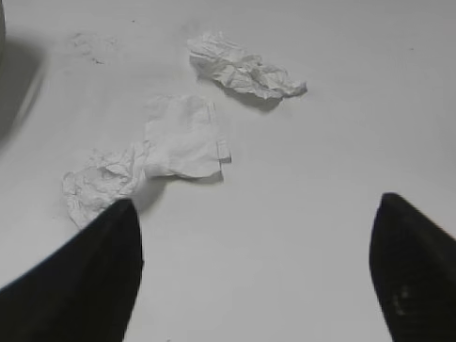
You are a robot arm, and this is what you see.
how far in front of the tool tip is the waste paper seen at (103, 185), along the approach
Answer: about 0.199 metres
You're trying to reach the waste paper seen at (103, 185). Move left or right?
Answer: left
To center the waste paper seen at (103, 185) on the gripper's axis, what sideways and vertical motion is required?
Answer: 0.111 metres to the left, 0.099 metres down
